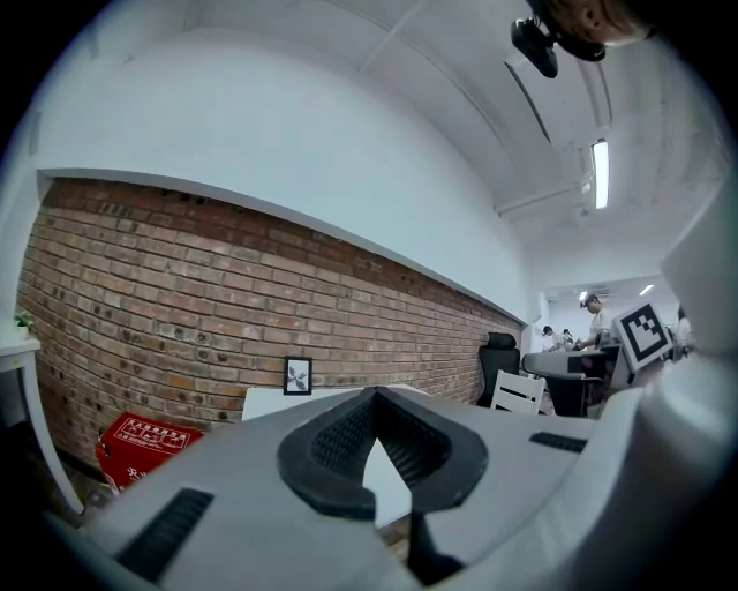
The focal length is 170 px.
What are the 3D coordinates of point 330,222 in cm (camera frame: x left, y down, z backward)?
(15.9, -29.7, -64.8)

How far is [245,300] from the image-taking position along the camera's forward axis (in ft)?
1.901

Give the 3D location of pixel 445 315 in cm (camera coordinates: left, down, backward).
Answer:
(-55.4, 13.8, -121.8)

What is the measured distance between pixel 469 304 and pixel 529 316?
227.0 centimetres

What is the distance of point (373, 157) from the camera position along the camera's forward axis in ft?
2.646

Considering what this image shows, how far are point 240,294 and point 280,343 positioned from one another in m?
0.245

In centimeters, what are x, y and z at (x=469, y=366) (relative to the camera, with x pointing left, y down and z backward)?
(-89.2, 62.5, -137.8)

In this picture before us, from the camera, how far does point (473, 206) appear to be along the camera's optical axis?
1.454m

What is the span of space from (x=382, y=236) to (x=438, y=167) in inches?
39.89

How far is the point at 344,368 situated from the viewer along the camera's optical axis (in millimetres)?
768

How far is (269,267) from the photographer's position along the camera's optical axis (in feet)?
2.095

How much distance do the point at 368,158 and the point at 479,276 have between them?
1205 millimetres

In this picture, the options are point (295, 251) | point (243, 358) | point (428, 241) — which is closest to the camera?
point (243, 358)

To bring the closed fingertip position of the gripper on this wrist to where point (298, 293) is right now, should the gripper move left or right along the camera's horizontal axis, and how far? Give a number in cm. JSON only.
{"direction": "left", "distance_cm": 31.0}

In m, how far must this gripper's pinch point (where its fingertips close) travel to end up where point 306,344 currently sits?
0.660

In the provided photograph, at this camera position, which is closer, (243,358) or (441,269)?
(243,358)

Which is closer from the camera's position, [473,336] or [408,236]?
[408,236]

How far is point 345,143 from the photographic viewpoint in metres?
0.716

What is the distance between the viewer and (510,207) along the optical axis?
172.0cm

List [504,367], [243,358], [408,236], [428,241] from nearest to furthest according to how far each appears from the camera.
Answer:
1. [243,358]
2. [408,236]
3. [428,241]
4. [504,367]

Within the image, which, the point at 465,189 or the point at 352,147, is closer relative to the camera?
the point at 352,147

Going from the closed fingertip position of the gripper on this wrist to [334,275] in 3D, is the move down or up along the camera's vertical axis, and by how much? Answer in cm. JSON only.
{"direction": "up", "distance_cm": 15.4}

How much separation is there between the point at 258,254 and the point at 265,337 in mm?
332

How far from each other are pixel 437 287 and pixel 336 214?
2.825ft

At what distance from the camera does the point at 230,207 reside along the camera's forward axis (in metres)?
0.555

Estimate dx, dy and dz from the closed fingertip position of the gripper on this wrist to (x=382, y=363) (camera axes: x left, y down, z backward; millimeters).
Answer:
(-54, 296, -774)

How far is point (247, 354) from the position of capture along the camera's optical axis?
0.562 meters
